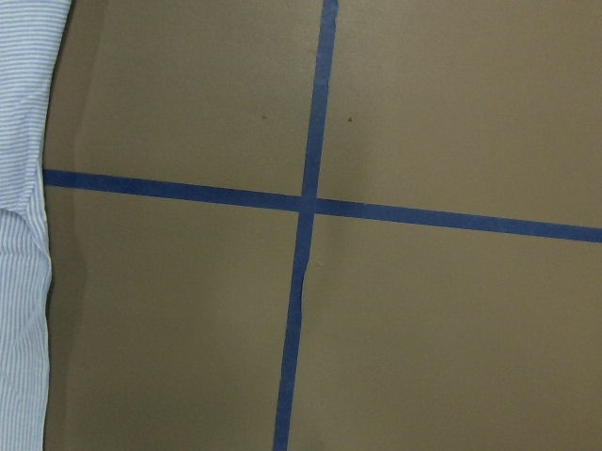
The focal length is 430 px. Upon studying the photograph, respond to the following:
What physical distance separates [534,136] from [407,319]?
148 millimetres

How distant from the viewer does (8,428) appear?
26.2 centimetres

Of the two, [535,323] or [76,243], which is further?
[535,323]

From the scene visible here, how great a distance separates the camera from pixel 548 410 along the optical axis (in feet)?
0.986

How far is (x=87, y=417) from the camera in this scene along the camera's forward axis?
269mm

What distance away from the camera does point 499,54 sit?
284mm

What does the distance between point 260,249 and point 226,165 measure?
0.056m

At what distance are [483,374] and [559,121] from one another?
0.583 feet

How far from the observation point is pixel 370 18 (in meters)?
0.274

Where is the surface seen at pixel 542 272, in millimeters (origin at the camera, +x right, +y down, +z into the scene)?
(163, 33, 295)

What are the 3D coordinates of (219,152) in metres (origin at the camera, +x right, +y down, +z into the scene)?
(-0.051, -0.044, 0.269)

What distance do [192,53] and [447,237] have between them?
0.653 ft

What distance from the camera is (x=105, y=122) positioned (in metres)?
0.261

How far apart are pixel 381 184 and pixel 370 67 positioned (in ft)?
0.245

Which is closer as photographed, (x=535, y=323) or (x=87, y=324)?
(x=87, y=324)

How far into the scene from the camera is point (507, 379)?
0.971ft

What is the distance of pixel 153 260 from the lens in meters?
0.268

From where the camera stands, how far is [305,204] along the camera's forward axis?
0.276 metres

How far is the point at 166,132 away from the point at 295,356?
0.163 meters

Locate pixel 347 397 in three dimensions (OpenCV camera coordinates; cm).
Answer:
(3.0, 11.4, 28.5)

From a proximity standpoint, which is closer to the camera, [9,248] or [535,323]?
[9,248]
